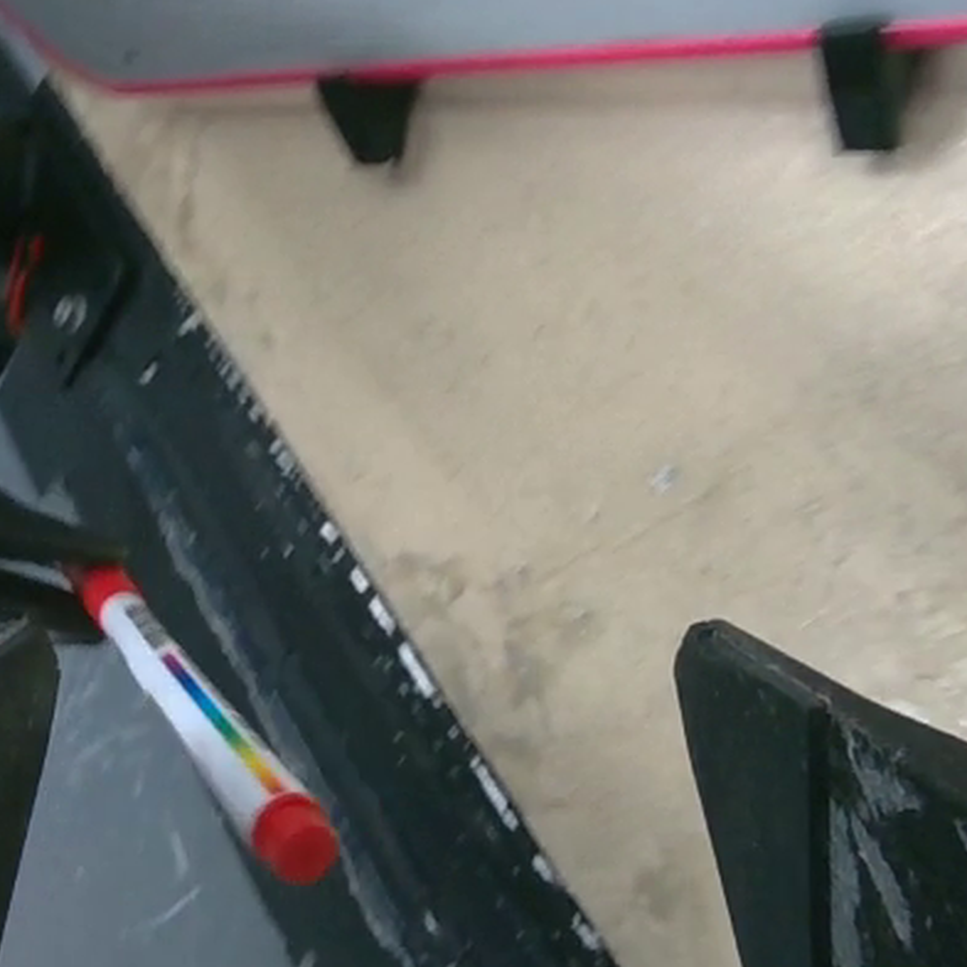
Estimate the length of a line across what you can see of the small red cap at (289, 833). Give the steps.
Real size ≈ 1.2 cm
Endpoints: (264, 808), (327, 870)
Size in pixels = √((327 − 264)² + (870 − 808)²) = 88 px
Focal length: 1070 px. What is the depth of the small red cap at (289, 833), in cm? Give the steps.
Depth = focal length × real size ÷ size in pixels = 1070 × 1.2 ÷ 88 = 14.6 cm
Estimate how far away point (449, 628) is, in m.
0.325
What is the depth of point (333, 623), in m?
0.356
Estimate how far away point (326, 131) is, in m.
0.362
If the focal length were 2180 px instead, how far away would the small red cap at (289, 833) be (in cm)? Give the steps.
Depth = focal length × real size ÷ size in pixels = 2180 × 1.2 ÷ 88 = 29.7 cm
